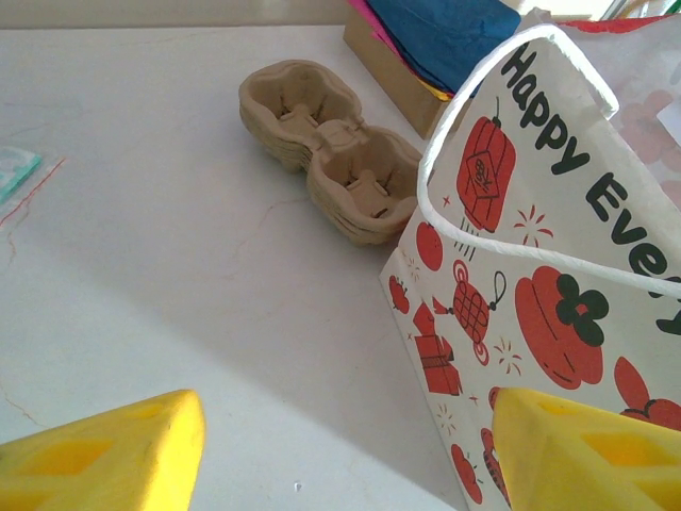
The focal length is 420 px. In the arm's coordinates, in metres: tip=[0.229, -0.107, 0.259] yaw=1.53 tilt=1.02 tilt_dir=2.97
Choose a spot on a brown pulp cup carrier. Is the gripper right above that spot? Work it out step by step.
Brown pulp cup carrier: at (326, 150)
Going straight down, the gripper lands at: (277, 483)
Gap right in the image ≈ 0.020 m
Gap up in the image ≈ 0.265 m
Image right, in the arm's axes = (cos(yaw), sin(yaw)) = (cos(1.53), sin(1.53)) = (0.041, 0.999)
Image up, in the arm's axes = (-sin(yaw), cos(yaw)) = (-0.999, 0.041)
Move = gap right * image right + gap up * image up = 0.020 * (0.041, 0.999) + 0.265 * (-0.999, 0.041) = (-0.264, 0.031) m
Target = tip + move = (0.229, -0.107) + (-0.264, 0.031) = (-0.035, -0.076) m
Distance to move = sqrt((-0.264)^2 + 0.031^2) = 0.266 m
Lined up (within 0.02 m)? 0.266 >= 0.02, so no
